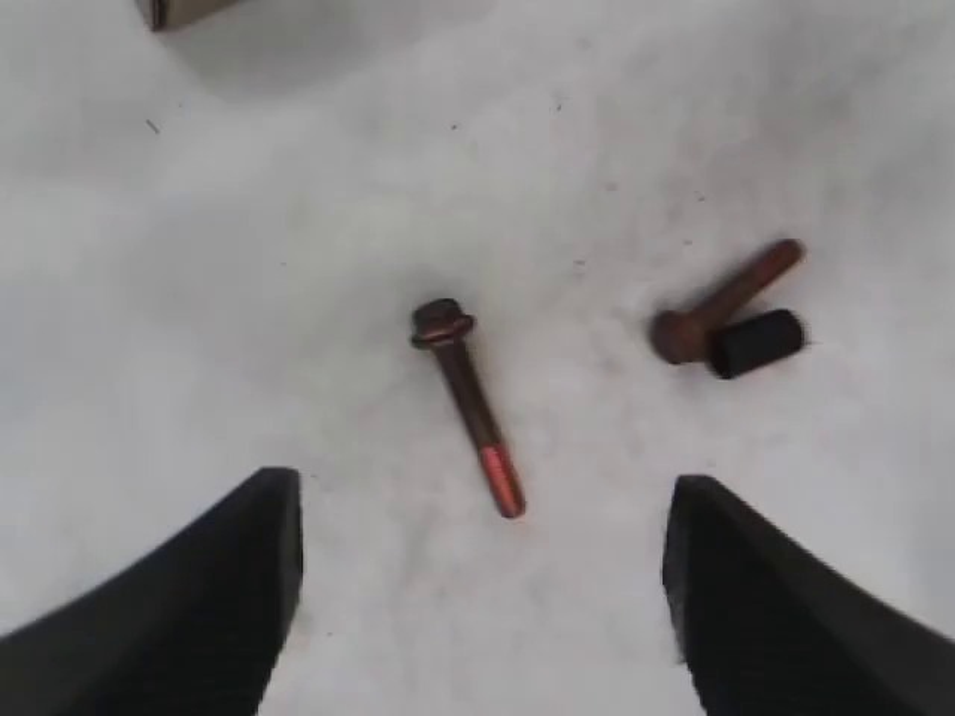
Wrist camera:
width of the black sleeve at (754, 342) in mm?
Close to 18 mm.
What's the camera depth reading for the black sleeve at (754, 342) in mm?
Maybe 257 mm.
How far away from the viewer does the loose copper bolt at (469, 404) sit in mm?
About 229 mm.
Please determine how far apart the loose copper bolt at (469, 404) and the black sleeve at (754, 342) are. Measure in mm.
Around 104 mm.
